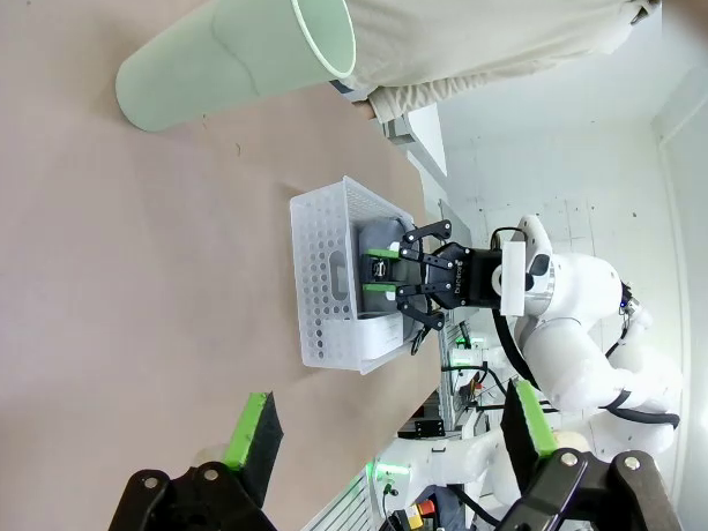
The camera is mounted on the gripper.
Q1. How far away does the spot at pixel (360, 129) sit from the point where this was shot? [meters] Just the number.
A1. 0.733

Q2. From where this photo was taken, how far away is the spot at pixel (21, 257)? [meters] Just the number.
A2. 0.185

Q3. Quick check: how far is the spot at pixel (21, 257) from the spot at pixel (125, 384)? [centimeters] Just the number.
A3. 10.9

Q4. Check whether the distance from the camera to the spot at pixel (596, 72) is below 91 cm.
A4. no

